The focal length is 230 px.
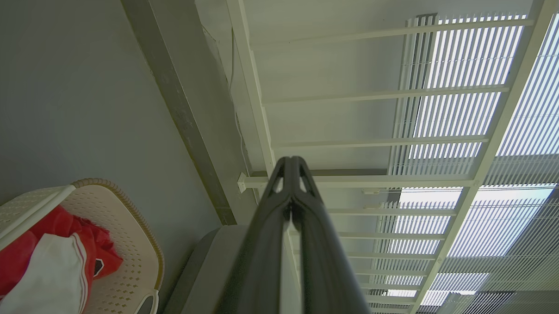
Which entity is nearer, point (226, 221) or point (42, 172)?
point (42, 172)

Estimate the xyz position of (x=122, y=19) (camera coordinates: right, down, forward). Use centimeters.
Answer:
(-38.3, -33.6, 52.4)

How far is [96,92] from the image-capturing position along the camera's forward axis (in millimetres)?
465

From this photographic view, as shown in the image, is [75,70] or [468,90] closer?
[75,70]

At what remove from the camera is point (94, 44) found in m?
0.458

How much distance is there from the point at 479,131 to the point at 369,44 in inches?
21.07

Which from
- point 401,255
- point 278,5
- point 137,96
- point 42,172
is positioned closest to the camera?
point 42,172

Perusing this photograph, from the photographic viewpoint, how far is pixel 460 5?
0.713 m

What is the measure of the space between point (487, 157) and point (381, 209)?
1.528ft

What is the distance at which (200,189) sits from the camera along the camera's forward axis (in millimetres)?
845

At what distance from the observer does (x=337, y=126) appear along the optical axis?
3.493 feet

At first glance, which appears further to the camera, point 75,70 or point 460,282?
point 460,282

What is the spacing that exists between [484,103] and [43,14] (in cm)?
121.7

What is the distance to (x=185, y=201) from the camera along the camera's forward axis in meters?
0.760

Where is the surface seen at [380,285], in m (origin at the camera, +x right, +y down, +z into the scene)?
(0.622, 0.791, 1.375)

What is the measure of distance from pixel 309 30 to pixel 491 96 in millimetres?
693

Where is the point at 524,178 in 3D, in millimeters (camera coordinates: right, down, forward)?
(1173, 104, 1006)

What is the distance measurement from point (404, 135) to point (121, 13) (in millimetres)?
989

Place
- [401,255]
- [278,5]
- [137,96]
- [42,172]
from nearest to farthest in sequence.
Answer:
[42,172] → [137,96] → [278,5] → [401,255]

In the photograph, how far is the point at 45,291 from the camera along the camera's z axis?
312mm

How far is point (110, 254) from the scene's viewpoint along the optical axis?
43.1 centimetres

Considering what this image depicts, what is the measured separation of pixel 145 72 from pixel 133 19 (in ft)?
0.423

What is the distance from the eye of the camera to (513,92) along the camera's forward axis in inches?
25.79
